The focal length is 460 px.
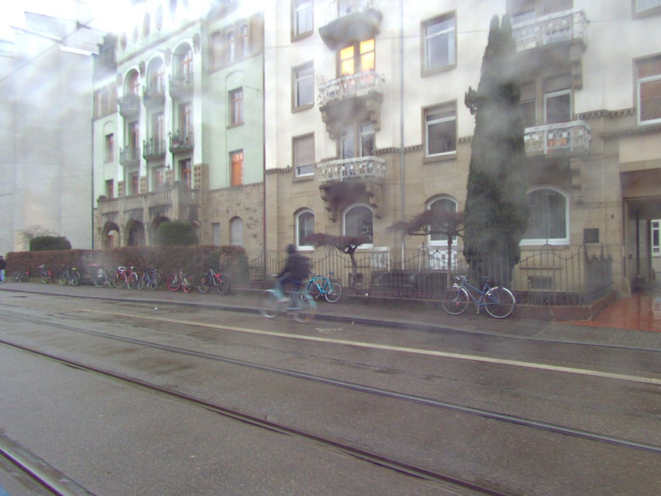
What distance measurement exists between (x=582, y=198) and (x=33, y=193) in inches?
1953

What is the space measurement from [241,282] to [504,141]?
1333cm

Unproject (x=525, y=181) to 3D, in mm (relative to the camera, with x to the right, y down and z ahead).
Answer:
(4846, -1611, 11241)

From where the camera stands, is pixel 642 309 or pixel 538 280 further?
pixel 538 280

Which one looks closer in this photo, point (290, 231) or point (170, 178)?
point (290, 231)

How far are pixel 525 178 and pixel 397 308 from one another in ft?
15.0

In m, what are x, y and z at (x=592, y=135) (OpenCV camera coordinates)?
(8.40, -3.48, 14.44)

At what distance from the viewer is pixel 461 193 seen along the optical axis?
17605 millimetres

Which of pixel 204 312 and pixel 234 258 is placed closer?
pixel 204 312

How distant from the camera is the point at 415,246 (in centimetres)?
1886

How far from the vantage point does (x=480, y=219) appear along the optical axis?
1135 centimetres

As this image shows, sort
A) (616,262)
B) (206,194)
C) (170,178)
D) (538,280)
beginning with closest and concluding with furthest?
(616,262) → (538,280) → (206,194) → (170,178)

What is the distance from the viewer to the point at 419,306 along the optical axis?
11.9 meters

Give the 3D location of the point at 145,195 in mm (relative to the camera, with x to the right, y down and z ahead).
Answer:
(-11236, -3090, 28032)

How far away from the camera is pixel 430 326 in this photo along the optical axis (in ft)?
31.8

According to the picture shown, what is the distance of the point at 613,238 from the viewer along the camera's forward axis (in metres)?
14.2

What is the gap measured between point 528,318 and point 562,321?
0.69 metres

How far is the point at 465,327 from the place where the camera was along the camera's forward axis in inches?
379

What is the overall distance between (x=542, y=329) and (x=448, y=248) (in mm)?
5996

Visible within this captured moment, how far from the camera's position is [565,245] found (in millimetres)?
14803

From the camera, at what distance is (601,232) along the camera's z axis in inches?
561

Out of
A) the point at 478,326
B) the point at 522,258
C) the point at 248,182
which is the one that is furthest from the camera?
the point at 248,182

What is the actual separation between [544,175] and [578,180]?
1.28 meters
